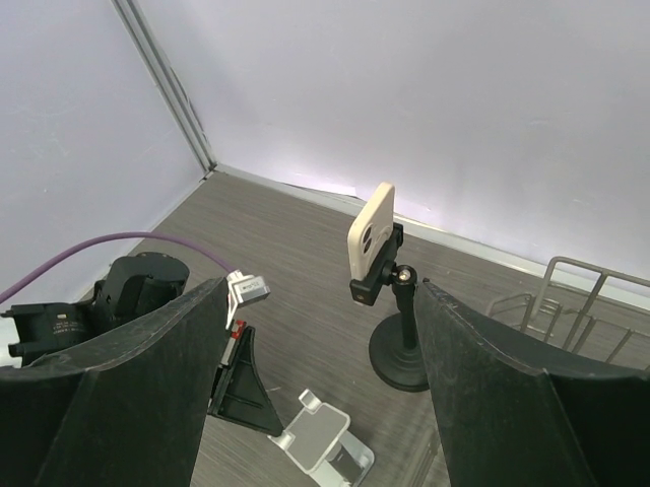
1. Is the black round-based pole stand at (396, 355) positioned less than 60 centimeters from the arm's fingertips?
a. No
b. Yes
b
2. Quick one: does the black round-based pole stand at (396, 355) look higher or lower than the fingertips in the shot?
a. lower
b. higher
a
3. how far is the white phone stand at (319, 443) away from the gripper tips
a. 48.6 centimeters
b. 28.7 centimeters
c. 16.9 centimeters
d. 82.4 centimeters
b
